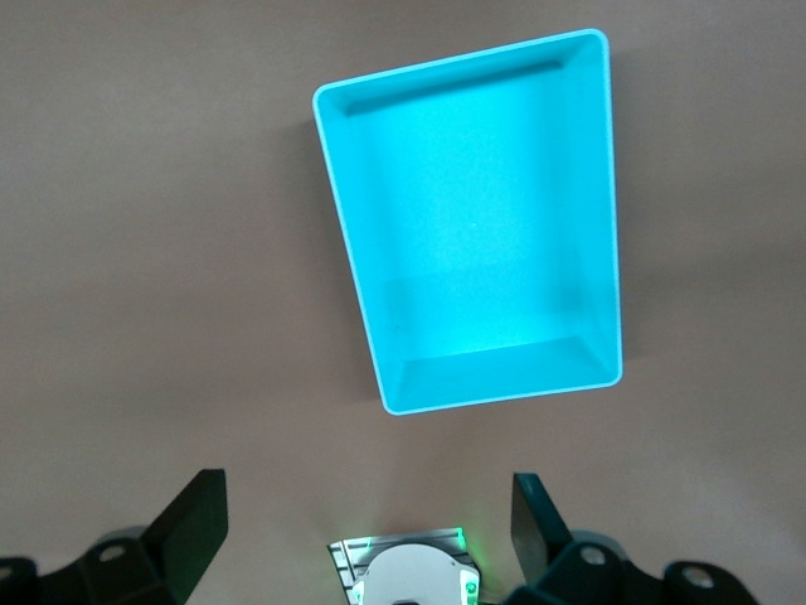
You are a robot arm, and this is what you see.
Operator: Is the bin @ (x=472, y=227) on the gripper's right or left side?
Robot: right
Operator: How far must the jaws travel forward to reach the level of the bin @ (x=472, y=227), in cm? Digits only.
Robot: 38.4
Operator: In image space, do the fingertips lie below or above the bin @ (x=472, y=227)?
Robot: below
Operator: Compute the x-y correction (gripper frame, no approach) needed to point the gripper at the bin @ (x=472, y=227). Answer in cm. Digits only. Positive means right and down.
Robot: [8.8, -10.0]
